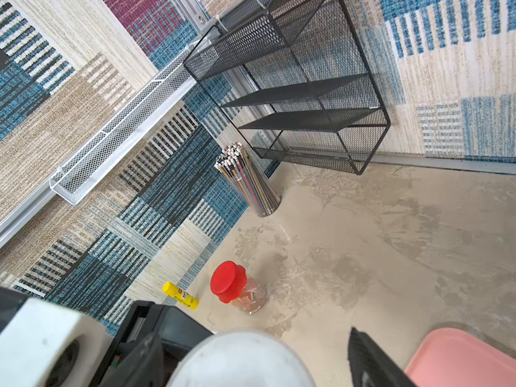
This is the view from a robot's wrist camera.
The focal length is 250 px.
[INFO] fingertip approach distance the pink tray at pixel (507,381): 10.5 cm
[INFO] sideways offset of the pink tray at pixel (507,381) from fingertips: right by 26.9 cm
